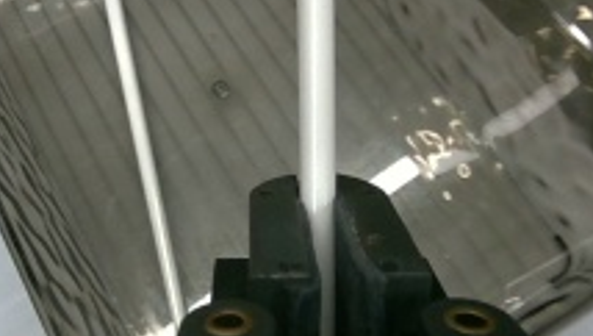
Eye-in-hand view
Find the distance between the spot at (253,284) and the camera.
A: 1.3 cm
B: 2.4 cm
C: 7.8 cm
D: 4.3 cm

C

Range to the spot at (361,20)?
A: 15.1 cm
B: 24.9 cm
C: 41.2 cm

B

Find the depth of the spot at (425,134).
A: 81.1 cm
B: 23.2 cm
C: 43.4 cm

B

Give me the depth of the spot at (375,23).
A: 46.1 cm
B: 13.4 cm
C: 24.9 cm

C

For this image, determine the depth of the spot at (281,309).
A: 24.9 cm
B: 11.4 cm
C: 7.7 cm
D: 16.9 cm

C

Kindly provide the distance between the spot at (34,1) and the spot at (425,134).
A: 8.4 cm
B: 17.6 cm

B

